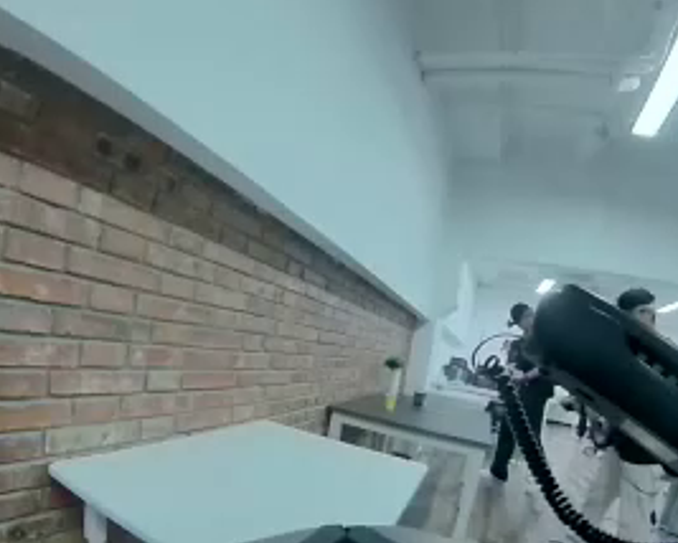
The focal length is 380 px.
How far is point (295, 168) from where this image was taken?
1086 mm

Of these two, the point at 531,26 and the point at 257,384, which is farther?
the point at 531,26

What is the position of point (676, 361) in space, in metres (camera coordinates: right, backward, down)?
(0.203, -0.182, 0.045)

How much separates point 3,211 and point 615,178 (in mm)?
4114

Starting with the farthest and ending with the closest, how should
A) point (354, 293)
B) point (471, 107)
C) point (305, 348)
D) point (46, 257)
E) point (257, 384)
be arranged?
1. point (471, 107)
2. point (354, 293)
3. point (305, 348)
4. point (257, 384)
5. point (46, 257)

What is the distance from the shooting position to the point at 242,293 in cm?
111.8

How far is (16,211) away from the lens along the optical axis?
20.80 inches

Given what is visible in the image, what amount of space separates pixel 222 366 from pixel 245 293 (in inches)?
9.00

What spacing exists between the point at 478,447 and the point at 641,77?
7.192ft

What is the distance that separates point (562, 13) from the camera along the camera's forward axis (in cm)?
194.9

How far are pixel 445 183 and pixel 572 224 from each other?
1.210 metres

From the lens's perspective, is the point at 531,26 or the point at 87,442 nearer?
the point at 87,442

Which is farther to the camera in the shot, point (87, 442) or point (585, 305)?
point (87, 442)

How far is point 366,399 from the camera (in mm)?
2027

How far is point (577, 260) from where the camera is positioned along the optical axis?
3.146 metres

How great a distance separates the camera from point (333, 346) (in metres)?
1.761

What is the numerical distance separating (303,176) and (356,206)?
16.83 inches

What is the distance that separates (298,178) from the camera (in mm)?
1105

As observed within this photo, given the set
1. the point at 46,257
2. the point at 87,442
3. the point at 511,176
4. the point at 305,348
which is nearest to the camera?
the point at 46,257

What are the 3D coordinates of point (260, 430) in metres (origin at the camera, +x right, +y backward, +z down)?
(-0.248, -1.109, 0.490)

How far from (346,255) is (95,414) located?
104.8 cm

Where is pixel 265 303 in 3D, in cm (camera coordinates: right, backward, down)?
(-23.8, -122.6, 9.9)

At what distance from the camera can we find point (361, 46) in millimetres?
1447
